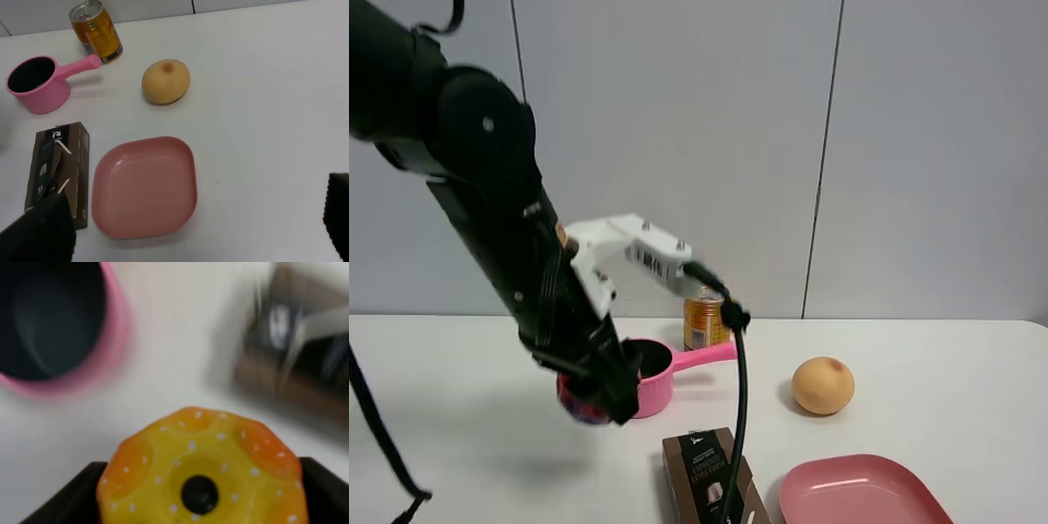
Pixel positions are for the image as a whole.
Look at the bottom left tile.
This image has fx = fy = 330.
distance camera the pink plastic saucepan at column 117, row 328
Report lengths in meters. It's roughly 0.214 m from the lens.
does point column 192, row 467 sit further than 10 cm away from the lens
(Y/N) N.
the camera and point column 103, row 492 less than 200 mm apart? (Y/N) Y.
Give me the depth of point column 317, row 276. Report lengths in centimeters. 21.3 cm from the camera.
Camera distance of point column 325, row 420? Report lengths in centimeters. That's 20.8 cm.
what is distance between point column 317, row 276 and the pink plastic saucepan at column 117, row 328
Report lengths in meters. Close to 0.131 m.
